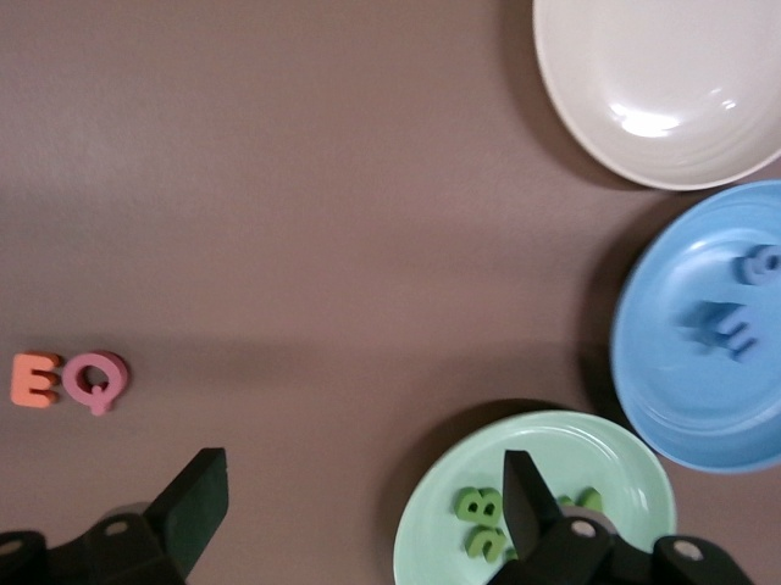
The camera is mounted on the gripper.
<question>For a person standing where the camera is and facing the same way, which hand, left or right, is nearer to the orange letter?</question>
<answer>left</answer>
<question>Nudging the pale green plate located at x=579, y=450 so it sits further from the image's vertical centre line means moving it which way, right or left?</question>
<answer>right</answer>
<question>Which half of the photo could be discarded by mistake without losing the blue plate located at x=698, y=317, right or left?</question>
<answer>left</answer>
